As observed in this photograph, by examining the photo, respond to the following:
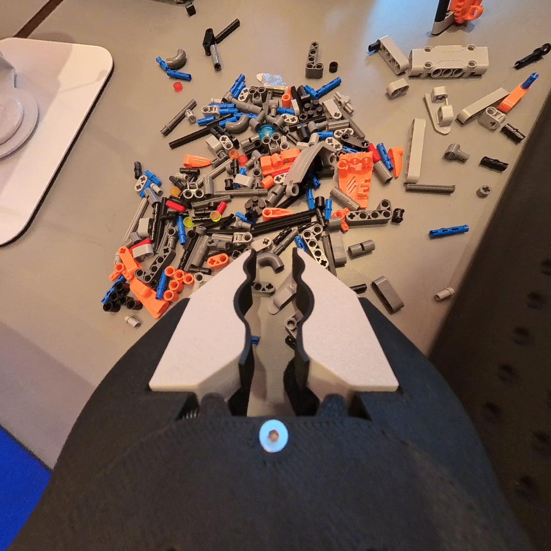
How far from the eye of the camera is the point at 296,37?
0.719 ft

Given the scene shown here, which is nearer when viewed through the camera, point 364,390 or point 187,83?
point 364,390

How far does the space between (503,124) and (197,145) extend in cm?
24.3

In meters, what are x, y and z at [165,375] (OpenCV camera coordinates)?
(-0.031, 0.028, 0.065)

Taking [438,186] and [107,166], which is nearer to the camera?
[438,186]

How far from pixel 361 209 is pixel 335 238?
1.30 inches

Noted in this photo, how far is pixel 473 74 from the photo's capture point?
18.7 centimetres

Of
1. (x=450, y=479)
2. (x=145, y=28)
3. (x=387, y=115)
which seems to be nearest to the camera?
(x=450, y=479)

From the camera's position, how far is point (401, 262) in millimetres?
160

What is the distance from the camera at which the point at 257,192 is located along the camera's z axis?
0.180 meters

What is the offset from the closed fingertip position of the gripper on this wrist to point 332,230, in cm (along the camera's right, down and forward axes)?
(4.0, -1.6, 1.2)

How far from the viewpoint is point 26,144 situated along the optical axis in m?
0.218

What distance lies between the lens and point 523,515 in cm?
10.5

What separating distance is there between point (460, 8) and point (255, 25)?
0.584 feet

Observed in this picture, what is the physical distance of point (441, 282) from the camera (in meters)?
0.153

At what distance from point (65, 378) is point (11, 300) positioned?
8.3cm

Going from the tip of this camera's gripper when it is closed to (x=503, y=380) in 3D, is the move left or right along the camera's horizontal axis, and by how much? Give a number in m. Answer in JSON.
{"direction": "right", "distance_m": 0.117}

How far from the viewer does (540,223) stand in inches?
5.38

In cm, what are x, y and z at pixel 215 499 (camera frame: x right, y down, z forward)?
(-1.1, 4.0, 4.1)

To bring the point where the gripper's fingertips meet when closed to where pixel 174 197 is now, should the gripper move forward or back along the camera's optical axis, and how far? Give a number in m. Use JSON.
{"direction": "forward", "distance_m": 0.038}

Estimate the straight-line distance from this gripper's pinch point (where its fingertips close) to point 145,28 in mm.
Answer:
297

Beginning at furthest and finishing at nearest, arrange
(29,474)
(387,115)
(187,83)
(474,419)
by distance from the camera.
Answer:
(187,83) > (387,115) > (29,474) > (474,419)

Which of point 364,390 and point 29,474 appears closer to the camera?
point 364,390

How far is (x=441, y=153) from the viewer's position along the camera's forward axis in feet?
0.574

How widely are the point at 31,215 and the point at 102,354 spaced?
142 millimetres

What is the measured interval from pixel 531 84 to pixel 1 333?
455mm

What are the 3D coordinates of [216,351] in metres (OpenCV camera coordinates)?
(-0.018, 0.024, 0.072)
